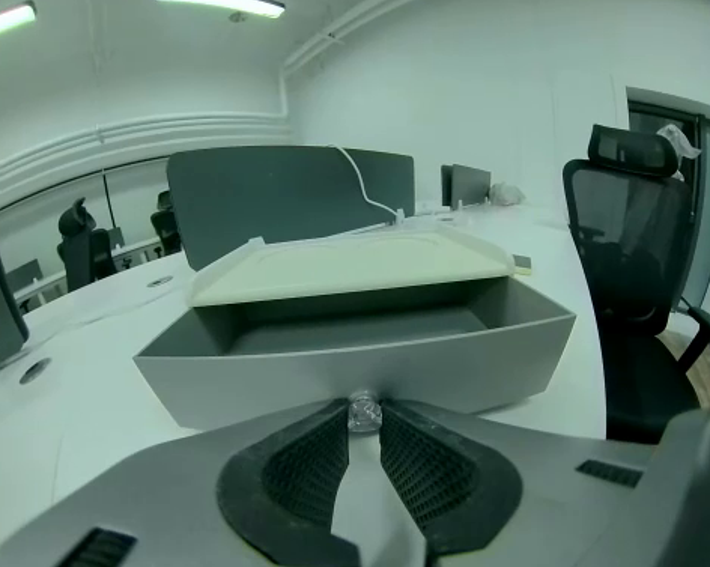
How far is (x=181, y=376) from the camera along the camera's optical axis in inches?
3.92

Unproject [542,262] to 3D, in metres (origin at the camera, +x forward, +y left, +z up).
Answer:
(0.365, -0.359, 0.044)

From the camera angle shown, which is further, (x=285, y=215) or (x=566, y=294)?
(x=285, y=215)

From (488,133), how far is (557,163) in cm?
69.3

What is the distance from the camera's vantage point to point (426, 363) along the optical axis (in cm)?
9.8

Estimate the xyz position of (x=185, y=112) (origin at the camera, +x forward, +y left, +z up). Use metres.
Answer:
(2.243, 2.245, 2.289)

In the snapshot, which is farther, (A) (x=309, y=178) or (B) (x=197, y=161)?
(A) (x=309, y=178)

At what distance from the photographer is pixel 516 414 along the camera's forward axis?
11.7 centimetres

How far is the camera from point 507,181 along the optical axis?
5.908 ft

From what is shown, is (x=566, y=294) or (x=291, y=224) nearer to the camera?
(x=566, y=294)

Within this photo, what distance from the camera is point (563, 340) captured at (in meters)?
0.10

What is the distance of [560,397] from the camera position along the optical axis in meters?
0.12

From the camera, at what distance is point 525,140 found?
157.2 cm

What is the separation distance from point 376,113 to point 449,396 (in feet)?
10.28

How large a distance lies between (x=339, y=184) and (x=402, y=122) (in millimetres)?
2313

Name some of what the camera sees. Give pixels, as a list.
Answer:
- drawer (355, 348)
- small clear knob (363, 409)
- box (349, 271)

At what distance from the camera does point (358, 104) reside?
249.2cm

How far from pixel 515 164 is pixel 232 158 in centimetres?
230.2
